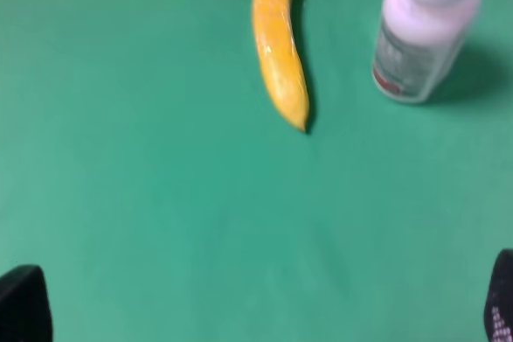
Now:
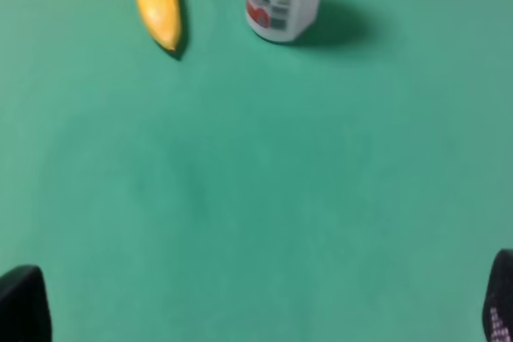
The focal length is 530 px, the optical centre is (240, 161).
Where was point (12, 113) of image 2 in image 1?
[169, 209]
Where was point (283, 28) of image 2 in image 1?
[415, 96]
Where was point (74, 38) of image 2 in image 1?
[210, 125]
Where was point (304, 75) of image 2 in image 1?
[441, 139]
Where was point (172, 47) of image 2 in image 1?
[302, 127]
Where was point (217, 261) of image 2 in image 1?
out of view
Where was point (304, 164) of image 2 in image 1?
[450, 240]
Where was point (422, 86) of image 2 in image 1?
out of view
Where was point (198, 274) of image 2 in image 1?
out of view
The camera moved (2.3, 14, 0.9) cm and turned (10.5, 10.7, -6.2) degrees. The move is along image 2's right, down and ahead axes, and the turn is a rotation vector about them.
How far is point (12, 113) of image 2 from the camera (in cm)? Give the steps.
Match in image 1: (169, 209)
Lens distortion: small
Corrected for the turn = (169, 209) rotated by (-10.5, -10.7, 6.2) degrees = (49, 300)
Parallax in y = 300 − 113 = 187 px
Pixels from centre = 300 − 161 = 139 px
Depth = (focal length × move down − pixels from centre × move ahead) / parallax = (530 × 14 − 139 × 0.9) / 187 = (7420 − 125.1) / 187 = 7294.9 / 187 = 39.0 cm
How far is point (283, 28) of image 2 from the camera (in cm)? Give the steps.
Match in image 1: (415, 96)
Lens distortion: small
Corrected for the turn = (415, 96) rotated by (-10.5, -10.7, 6.2) degrees = (311, 207)
Parallax in y = 207 − 28 = 179 px
Pixels from centre = 207 − 161 = 46 px
Depth = (focal length × move down − pixels from centre × move ahead) / parallax = (530 × 14 − 46 × 0.9) / 179 = (7420 − 41.4) / 179 = 7378.6 / 179 = 41.2 cm
